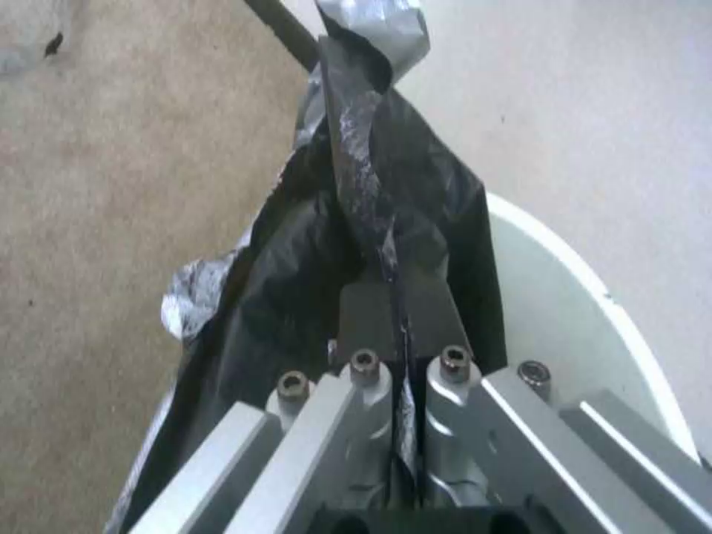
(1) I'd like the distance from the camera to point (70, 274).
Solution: The distance from the camera to point (70, 274) is 45.1 centimetres.
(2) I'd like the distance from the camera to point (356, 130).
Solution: The distance from the camera to point (356, 130) is 15.4 centimetres.
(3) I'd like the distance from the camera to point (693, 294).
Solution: The distance from the camera to point (693, 294) is 37.3 centimetres.
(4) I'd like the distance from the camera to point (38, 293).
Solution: The distance from the camera to point (38, 293) is 43.6 centimetres.
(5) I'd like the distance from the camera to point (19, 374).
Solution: The distance from the camera to point (19, 374) is 40.2 centimetres.
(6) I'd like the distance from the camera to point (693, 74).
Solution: The distance from the camera to point (693, 74) is 30.0 centimetres.
